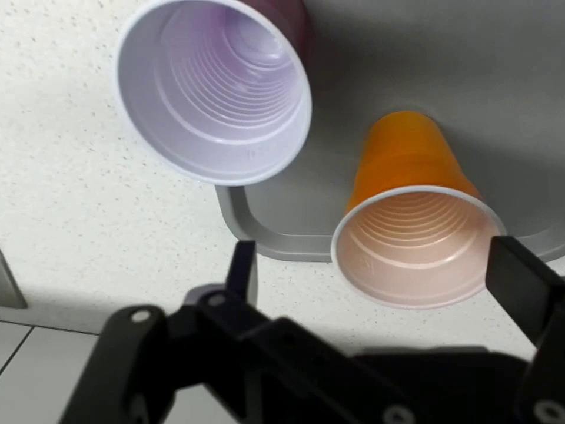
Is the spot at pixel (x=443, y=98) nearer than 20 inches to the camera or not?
Yes.
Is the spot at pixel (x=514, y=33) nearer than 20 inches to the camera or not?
Yes.
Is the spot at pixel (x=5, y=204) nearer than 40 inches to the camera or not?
Yes.
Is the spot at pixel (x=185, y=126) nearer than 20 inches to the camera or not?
Yes.
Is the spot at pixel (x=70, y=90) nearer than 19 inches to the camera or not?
Yes.
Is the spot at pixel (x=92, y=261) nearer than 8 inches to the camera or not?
No.
